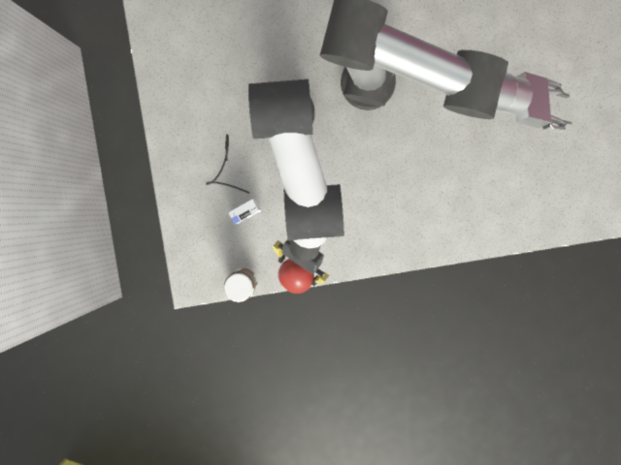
If I'm looking through this camera, how far away is the box at 245,211? Use m. Just the number.
Answer:
2.08
what is distance of the jar at 241,285 to the camera
Use m. Just the number.
Answer:
2.03
What's the depth to the spot at 284,177? Use m. Just the number.
Answer:
1.62
Camera-to-spot at 525,60 range? Use m. Just the number.
Answer:
2.16
What depth does the camera see the spot at 303,86 at? Use m. Just the number.
Answer:
1.54
Work out which of the spot at 301,181 and the spot at 143,389 is closer to the camera.
Answer:
spot at 301,181
I want to know how far the spot at 375,101 is from the camera. Use m. Just the number.
Answer:
2.04
I need the actual distance from the jar at 241,285 to the box at 245,211, not the on-screen one. Use m. Just the number.
Answer:
0.18
